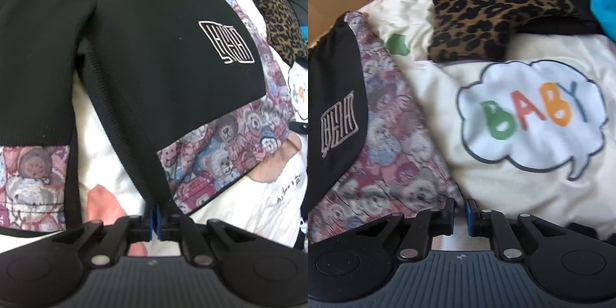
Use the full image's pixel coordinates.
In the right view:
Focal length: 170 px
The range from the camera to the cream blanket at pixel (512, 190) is 0.158 metres.
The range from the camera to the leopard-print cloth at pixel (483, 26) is 0.168 metres.
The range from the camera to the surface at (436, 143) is 0.175 metres.
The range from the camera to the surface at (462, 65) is 0.187 metres.
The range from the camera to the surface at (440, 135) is 0.178 metres.
